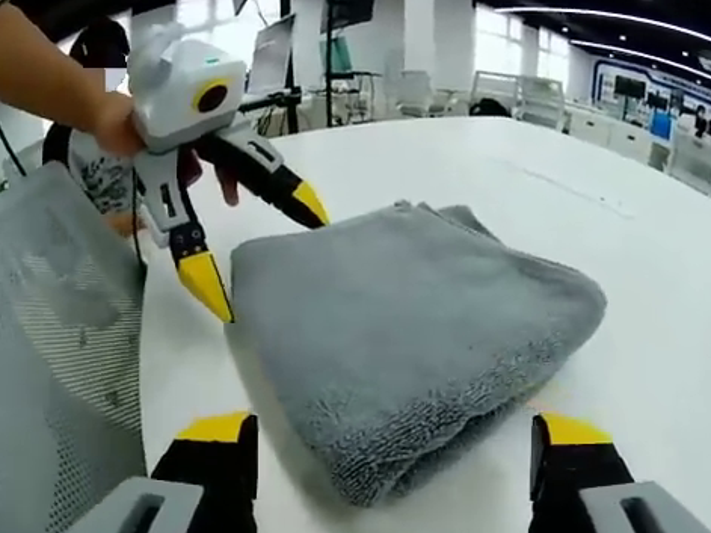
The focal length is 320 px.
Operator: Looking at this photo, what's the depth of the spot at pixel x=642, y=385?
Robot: 0.137 meters
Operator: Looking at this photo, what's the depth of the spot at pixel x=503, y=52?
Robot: 4.367 meters
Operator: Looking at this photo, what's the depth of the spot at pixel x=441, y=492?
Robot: 0.116 meters
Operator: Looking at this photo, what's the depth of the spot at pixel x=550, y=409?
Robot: 0.143 meters
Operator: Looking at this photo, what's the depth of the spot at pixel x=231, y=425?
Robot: 0.094 meters
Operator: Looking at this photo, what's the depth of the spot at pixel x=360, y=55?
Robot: 3.944 meters
